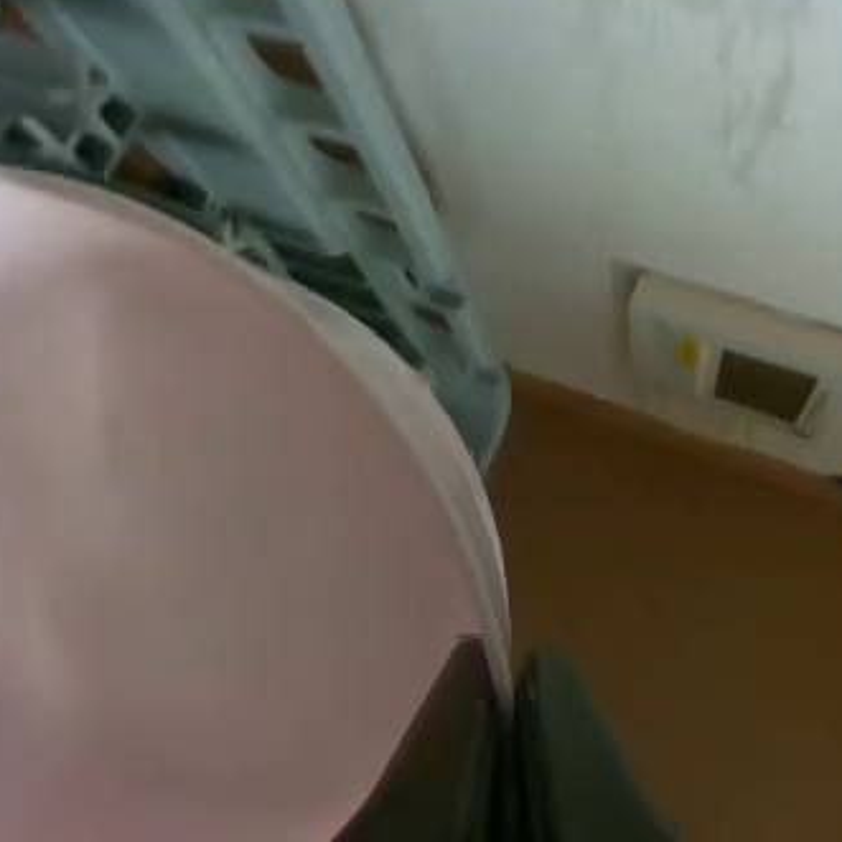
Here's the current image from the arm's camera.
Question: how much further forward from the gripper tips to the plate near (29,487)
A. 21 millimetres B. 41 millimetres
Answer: B

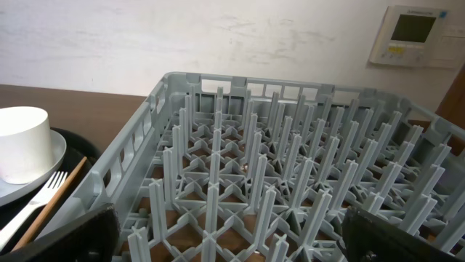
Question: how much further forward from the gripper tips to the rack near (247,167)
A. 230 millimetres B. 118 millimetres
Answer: A

